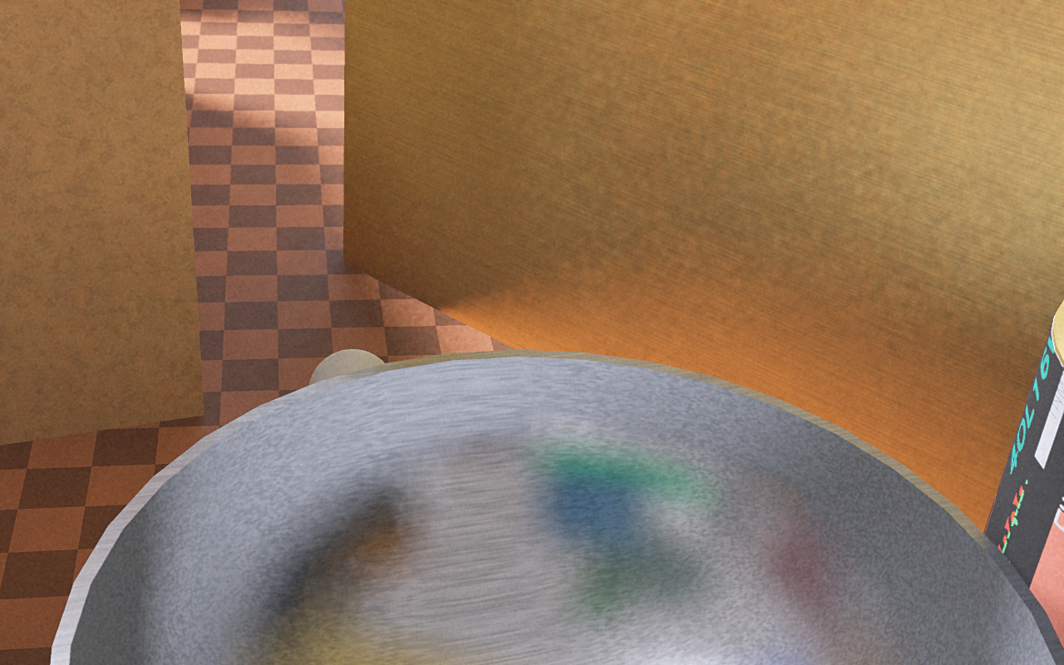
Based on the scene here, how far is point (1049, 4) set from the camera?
0.295m

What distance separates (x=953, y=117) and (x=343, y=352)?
17.2cm

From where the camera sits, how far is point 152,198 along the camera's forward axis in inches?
14.05

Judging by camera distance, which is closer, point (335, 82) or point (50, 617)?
point (50, 617)

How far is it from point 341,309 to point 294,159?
110 millimetres

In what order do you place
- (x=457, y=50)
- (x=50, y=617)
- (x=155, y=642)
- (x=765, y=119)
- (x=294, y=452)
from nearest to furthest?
1. (x=155, y=642)
2. (x=294, y=452)
3. (x=50, y=617)
4. (x=765, y=119)
5. (x=457, y=50)

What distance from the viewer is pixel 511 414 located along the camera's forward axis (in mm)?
327

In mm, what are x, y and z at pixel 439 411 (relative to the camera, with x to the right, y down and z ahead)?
(-21, 18, 322)

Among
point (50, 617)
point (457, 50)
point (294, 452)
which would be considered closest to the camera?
point (294, 452)

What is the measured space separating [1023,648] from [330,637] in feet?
0.469

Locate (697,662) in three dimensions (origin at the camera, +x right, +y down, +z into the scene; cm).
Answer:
(3.7, 7.4, 31.6)

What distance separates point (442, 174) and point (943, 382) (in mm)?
164

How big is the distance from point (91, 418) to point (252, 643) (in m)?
0.119

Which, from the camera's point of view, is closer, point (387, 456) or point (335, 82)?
point (387, 456)

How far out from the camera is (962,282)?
0.333 meters

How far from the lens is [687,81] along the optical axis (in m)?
0.359

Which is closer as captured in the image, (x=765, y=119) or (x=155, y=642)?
(x=155, y=642)

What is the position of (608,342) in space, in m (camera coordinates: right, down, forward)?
(0.022, 0.003, 0.413)

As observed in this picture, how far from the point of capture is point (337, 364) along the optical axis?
1.256 feet

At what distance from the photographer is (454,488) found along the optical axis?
326 mm

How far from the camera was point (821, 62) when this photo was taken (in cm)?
33.4

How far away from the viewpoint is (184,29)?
0.640 meters

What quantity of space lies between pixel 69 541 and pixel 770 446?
17.4cm
